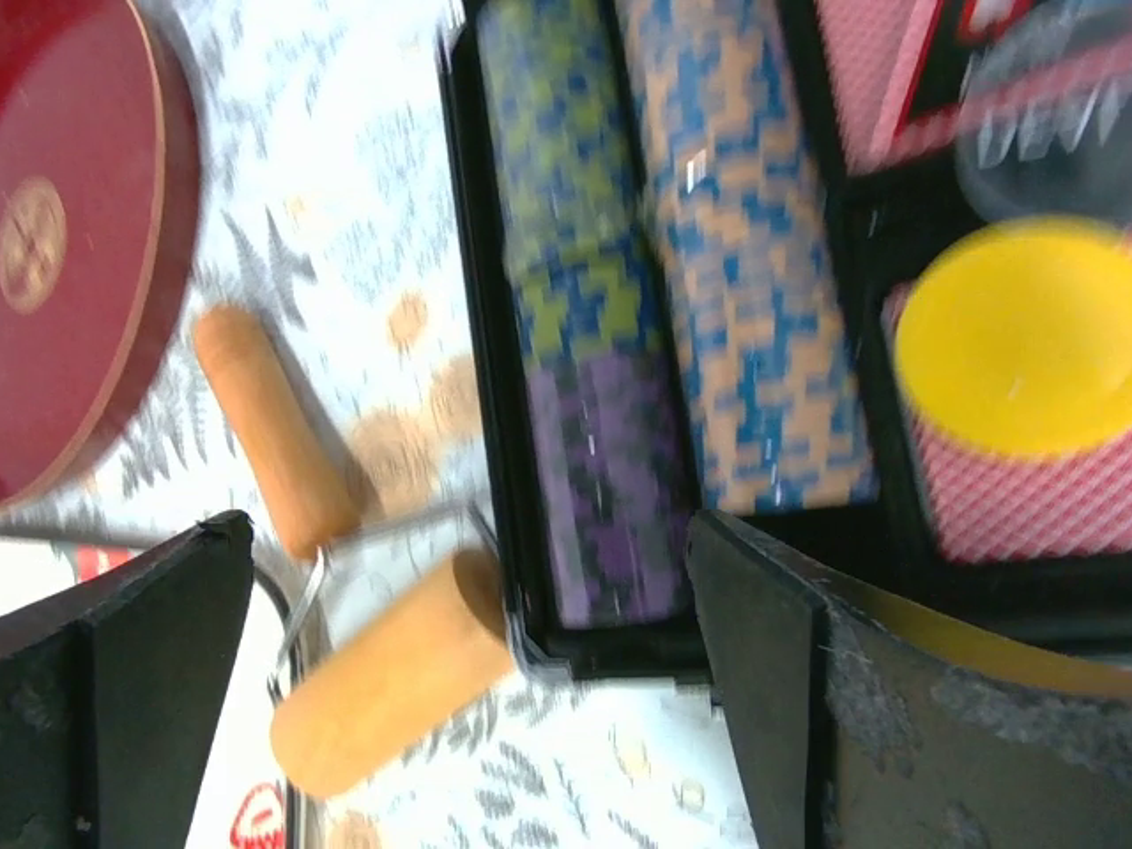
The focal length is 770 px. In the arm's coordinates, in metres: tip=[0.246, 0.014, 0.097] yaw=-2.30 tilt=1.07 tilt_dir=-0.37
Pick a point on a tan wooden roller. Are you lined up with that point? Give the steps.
Tan wooden roller: pixel (427, 658)
Going straight down, the gripper lands at: (581, 520)
Offset right in the picture ≈ -0.053 m
Offset up in the picture ≈ -0.040 m
Picture right, in the arm's axes = (cos(yaw), sin(yaw)) = (cos(-2.30), sin(-2.30)) = (-0.666, -0.746)
Picture up, in the arm's axes = (-sin(yaw), cos(yaw)) = (0.746, -0.666)
Move = offset right · picture right + offset up · picture up = -0.053 · (-0.666, -0.746) + (-0.040) · (0.746, -0.666) = (0.005, 0.066) m
Goal = tip + move = (0.246, 0.014) + (0.005, 0.066) = (0.251, 0.080) m
Length of the move = √(0.005² + 0.066²) = 0.066 m
Lined up (within 0.02 m)? 0.066 ≥ 0.02, so no
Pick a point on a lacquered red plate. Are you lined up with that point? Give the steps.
Lacquered red plate: pixel (38, 216)
Going straight down, the gripper lands at: (581, 520)
Offset right in the picture ≈ -0.346 m
Offset up in the picture ≈ 0.164 m
Picture right, in the arm's axes = (cos(yaw), sin(yaw)) = (cos(-2.30), sin(-2.30)) = (-0.666, -0.746)
Picture up, in the arm's axes = (-sin(yaw), cos(yaw)) = (0.746, -0.666)
Move = offset right · picture right + offset up · picture up = -0.346 · (-0.666, -0.746) + 0.164 · (0.746, -0.666) = (0.353, 0.149) m
Goal = tip + move = (0.246, 0.014) + (0.353, 0.149) = (0.599, 0.163) m
Length of the move = √(0.353² + 0.149²) = 0.383 m
Lined up (within 0.02 m)? 0.383 ≥ 0.02, so no
